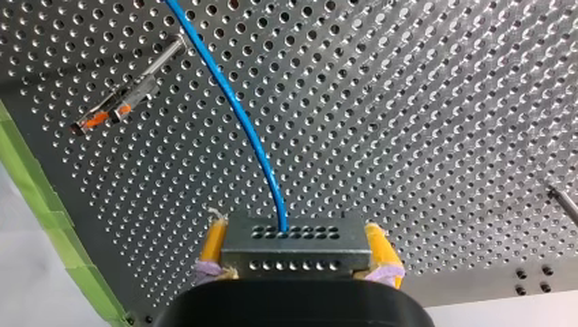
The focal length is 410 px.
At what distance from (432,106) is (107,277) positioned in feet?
1.504

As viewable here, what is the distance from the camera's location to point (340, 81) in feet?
1.260

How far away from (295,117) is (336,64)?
66mm

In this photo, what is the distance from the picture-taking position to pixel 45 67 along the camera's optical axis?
39.3 centimetres

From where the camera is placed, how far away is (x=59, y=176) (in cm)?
46.3

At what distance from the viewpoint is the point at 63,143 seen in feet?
1.439

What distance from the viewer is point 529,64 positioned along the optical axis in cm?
36.6

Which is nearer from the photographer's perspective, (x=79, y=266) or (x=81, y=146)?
(x=81, y=146)

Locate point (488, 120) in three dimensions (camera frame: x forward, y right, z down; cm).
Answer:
(39.8, 19.1, -5.3)

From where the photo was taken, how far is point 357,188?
1.475 feet

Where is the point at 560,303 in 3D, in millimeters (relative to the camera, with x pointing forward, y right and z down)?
(528, 347, 165)

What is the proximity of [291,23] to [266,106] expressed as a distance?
0.082 meters

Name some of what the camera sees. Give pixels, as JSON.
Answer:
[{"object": "connector", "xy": [296, 244]}]

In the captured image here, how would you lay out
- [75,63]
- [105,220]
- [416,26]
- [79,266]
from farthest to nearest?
[79,266] > [105,220] > [75,63] > [416,26]

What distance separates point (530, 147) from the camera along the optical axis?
411 millimetres

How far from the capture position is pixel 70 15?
0.366 m

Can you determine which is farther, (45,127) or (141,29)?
(45,127)

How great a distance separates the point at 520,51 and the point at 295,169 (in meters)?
0.235
